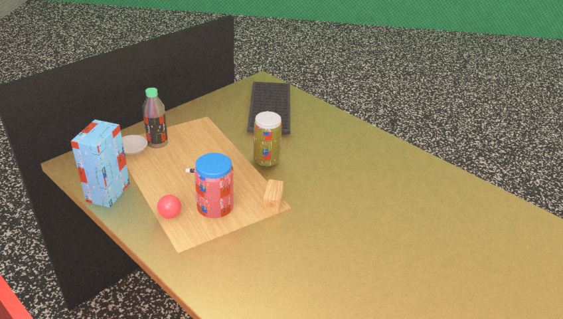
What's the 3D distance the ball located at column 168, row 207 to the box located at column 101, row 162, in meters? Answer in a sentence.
I'd say 0.180 meters.
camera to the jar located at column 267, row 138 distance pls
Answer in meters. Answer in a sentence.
Its depth is about 1.255 meters.
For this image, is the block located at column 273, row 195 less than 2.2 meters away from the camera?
yes
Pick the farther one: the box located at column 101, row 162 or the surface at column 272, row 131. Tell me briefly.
Farther: the surface at column 272, row 131
